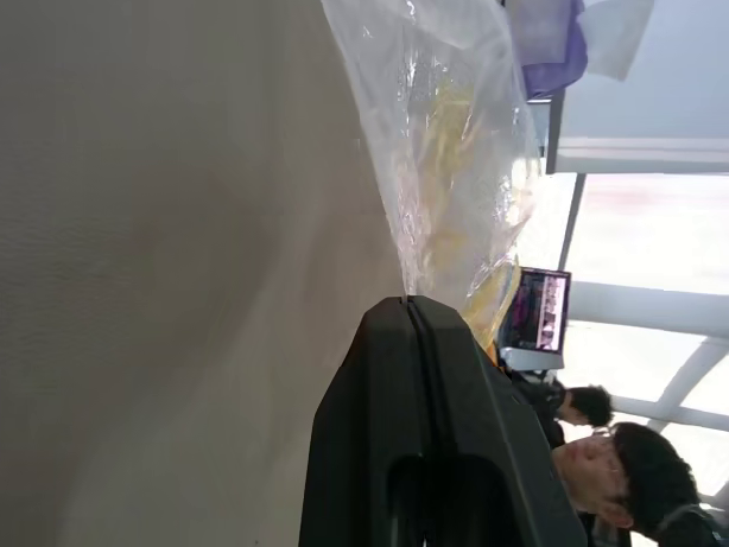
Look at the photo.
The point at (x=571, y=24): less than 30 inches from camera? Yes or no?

yes

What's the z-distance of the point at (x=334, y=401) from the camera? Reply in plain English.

The point at (x=334, y=401) lies at roughly 2.7 inches from the camera.

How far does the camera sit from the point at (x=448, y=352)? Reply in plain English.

The point at (x=448, y=352) has a depth from the camera of 2.7 inches.

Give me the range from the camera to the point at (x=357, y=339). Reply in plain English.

The camera depth at the point at (x=357, y=339) is 3.1 inches.

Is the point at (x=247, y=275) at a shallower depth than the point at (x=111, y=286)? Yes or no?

no

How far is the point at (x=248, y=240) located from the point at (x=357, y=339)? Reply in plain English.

The vector from the point at (x=248, y=240) to the point at (x=357, y=339) has a length of 1.5 inches.

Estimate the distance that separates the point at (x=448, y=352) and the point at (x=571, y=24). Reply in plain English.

The 3D distance between the point at (x=448, y=352) and the point at (x=571, y=24) comes to 17.6 inches.

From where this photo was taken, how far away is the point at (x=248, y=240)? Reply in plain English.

The camera depth at the point at (x=248, y=240) is 4.1 inches.

